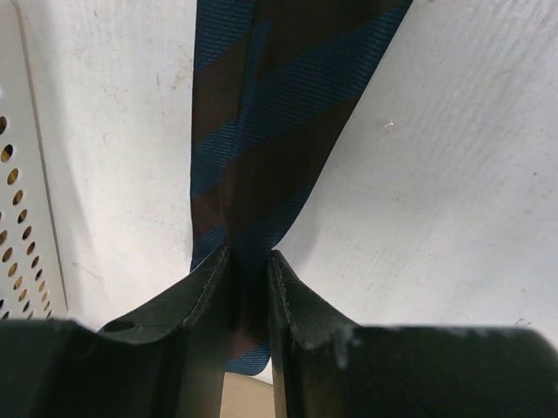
Prompt: How far is it from the surface at (373, 305) over to the surface at (123, 168) in inches? No need to be exact.
Response: 6

Prompt: What's the camera's distance to the surface at (123, 168) in inches? No need to be exact.
Response: 7

Prompt: closer to camera: the surface at (159, 130) or the surface at (214, 281)?
Response: surface at (214, 281)

Prompt: From this vantage point, how far off is the surface at (178, 261) in inches? No need to be exact.
Response: 9

Prompt: Roughly how far is the surface at (214, 281) from the surface at (512, 67) in the actual scene in inches? No need to be exact.
Response: 4

Prompt: depth from camera for the surface at (373, 305)
In inches, please. No need to be exact.
Response: 8

